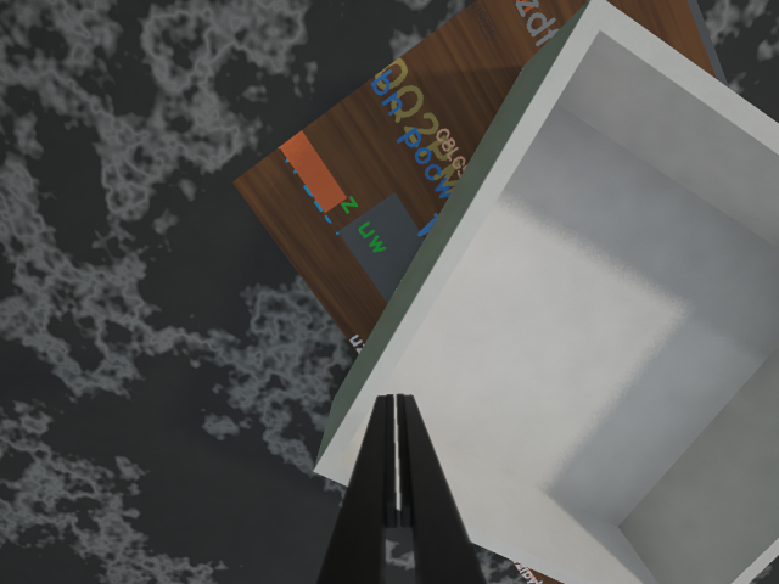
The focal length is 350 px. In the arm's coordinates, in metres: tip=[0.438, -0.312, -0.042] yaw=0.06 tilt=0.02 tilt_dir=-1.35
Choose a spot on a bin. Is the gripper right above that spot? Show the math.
Bin: at (598, 321)
Where the gripper would land: (394, 368)
Error right in the picture ≈ 0.105 m
Error up in the picture ≈ -0.003 m
Picture right, in the arm's axes = (cos(yaw), sin(yaw)) = (cos(0.06), sin(0.06)) = (0.998, 0.060)
Picture up, in the arm's axes = (-sin(yaw), cos(yaw)) = (-0.060, 0.998)
Move = error right · picture right + error up · picture up = 0.105 · (0.998, 0.060) + (-0.003) · (-0.060, 0.998) = (0.105, 0.003) m
New position = tip + move = (0.438, -0.312) + (0.105, 0.003) = (0.543, -0.309) m
Distance to move = √(0.105² + 0.003²) = 0.105 m
Lined up (within 0.02 m)? 0.105 ≥ 0.02, so no
